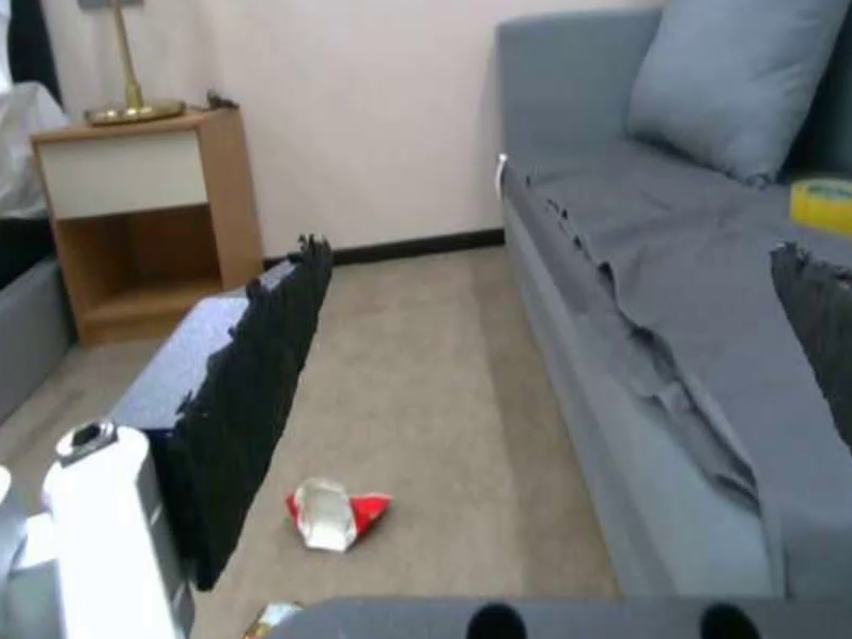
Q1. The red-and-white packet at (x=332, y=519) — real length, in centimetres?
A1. approximately 13.9cm

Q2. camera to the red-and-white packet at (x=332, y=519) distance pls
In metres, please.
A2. approximately 0.818m

